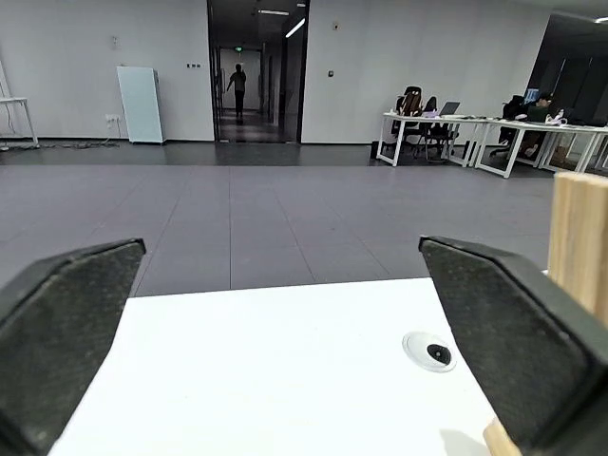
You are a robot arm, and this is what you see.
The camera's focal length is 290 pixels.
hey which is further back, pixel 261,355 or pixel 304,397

Pixel 261,355.

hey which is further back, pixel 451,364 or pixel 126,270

Pixel 451,364.

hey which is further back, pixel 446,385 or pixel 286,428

Pixel 446,385.

